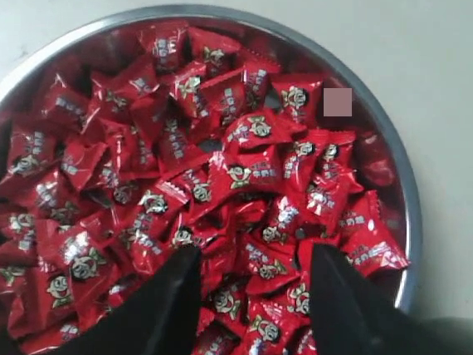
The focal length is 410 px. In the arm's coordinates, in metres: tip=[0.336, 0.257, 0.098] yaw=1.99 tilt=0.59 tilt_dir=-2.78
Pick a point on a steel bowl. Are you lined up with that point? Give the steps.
Steel bowl: pixel (99, 40)
Spot straight below the gripper: (246, 268)
Offset right in the image ≈ -0.084 m
Offset up in the image ≈ 0.122 m
Image right, in the arm's axes = (cos(yaw), sin(yaw)) = (cos(1.99), sin(1.99)) = (-0.407, 0.913)
Image up, in the arm's axes = (-sin(yaw), cos(yaw)) = (-0.913, -0.407)
Move = offset right · image right + offset up · image up = -0.084 · (-0.407, 0.913) + 0.122 · (-0.913, -0.407) = (-0.077, -0.126) m
Goal = tip + move = (0.336, 0.257) + (-0.077, -0.126) = (0.259, 0.131) m
Length of the move = √((-0.077)² + (-0.126)²) = 0.148 m
Lined up (within 0.02 m)? 0.148 ≥ 0.02, so no
